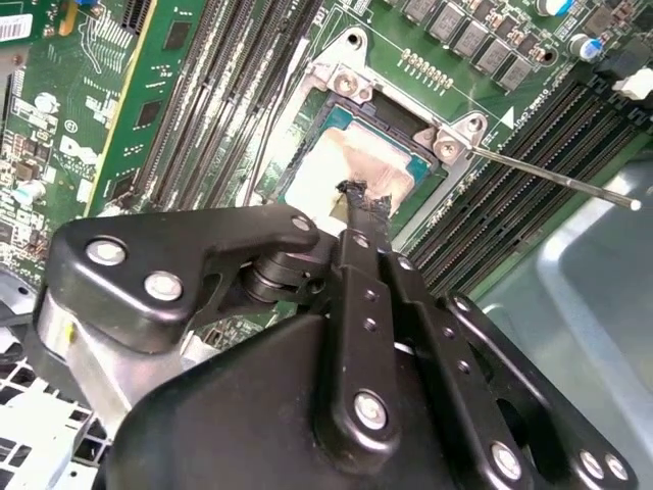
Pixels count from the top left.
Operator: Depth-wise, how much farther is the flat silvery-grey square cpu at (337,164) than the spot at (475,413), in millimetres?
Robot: Something like 88 mm.
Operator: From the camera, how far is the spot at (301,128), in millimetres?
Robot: About 159 mm.
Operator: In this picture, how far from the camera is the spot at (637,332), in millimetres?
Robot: Close to 133 mm.
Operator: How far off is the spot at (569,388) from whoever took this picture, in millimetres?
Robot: Roughly 142 mm from the viewpoint.
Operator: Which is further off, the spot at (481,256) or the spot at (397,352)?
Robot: the spot at (481,256)
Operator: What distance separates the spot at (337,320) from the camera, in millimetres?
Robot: 82 mm or so.
